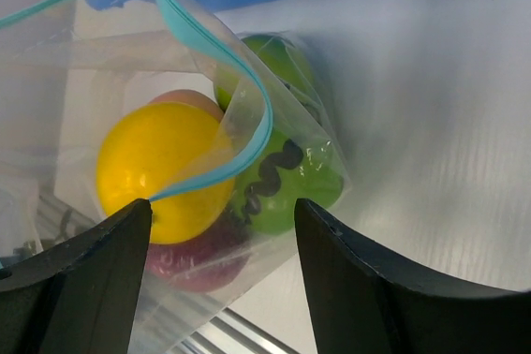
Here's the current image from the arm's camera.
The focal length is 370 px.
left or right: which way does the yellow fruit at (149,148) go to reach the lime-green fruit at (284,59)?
right
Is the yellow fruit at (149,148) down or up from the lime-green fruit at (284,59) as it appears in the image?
down
